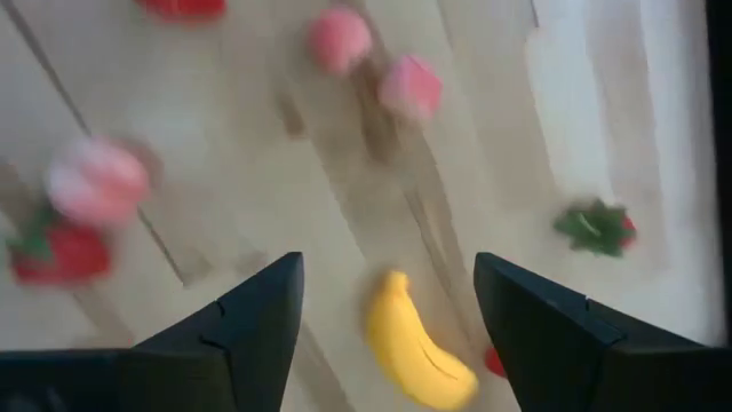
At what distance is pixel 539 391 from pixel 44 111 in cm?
19.8

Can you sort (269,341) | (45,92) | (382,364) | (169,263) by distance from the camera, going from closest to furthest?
(269,341) < (45,92) < (169,263) < (382,364)

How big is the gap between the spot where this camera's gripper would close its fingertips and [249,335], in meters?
0.06

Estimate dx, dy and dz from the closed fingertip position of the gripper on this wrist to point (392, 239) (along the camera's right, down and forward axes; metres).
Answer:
(0.005, 0.000, 0.101)

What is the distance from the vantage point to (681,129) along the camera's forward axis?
10.16 inches

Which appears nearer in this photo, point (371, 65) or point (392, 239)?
point (371, 65)

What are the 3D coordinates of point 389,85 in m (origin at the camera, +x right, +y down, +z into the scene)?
(0.012, -0.058, 0.181)

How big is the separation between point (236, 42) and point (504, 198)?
16.9 centimetres

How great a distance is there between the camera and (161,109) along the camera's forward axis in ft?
0.53

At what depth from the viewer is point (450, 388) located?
21.1 centimetres

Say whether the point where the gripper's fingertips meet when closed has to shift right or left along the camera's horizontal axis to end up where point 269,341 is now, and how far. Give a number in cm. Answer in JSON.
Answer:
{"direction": "left", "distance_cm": 3.0}

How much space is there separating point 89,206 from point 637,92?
0.31m

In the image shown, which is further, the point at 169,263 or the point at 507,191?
the point at 507,191

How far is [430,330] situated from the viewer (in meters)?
0.23

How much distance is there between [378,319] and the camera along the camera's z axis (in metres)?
0.20

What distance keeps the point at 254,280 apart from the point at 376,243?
12.8cm

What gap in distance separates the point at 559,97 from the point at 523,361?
18.9 cm

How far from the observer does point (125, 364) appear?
0.03m

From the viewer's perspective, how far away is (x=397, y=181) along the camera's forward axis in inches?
8.00

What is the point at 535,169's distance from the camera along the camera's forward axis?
9.01 inches

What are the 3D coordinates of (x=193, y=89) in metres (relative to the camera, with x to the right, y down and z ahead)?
(-0.076, -0.051, 0.164)

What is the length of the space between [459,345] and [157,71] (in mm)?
227

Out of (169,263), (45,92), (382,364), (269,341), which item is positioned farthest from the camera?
(382,364)

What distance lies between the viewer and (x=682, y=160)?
26.5 cm

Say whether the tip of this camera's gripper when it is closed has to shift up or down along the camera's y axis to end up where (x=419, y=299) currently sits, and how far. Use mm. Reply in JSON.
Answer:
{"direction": "down", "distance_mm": 38}

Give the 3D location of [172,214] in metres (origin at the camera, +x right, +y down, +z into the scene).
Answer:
(-0.090, 0.004, 0.173)
